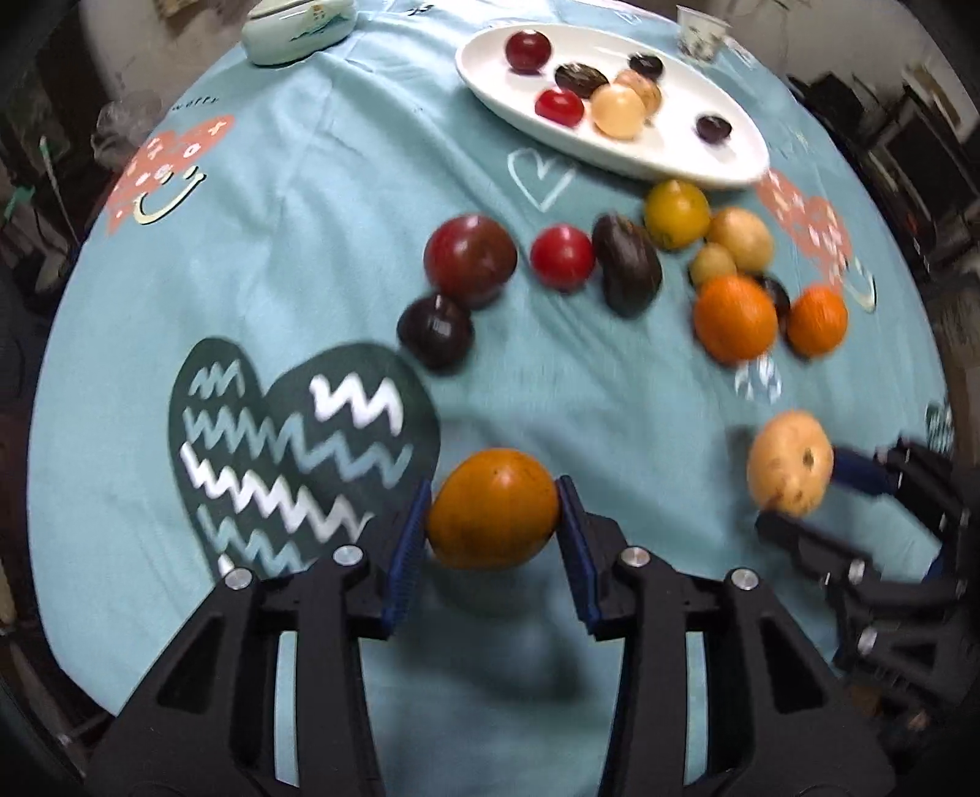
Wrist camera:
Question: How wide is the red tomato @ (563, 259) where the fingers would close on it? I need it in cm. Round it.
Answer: 3

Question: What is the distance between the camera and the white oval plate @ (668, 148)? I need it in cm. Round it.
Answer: 21

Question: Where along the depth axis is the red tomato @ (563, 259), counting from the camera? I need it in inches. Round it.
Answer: 6

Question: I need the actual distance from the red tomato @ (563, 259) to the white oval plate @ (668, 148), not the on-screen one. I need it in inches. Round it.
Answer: 7

